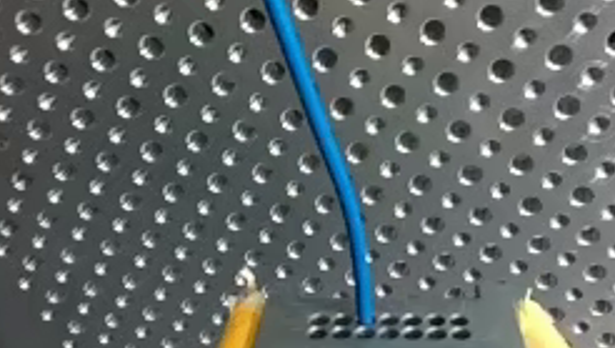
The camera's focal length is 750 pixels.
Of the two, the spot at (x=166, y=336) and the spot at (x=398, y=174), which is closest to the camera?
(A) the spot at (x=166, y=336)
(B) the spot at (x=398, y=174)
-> (B)
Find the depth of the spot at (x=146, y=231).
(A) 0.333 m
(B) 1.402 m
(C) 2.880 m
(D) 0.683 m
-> (A)
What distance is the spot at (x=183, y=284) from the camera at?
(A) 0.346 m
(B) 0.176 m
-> (A)
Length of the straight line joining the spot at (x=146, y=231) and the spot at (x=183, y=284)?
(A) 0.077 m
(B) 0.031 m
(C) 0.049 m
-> (B)
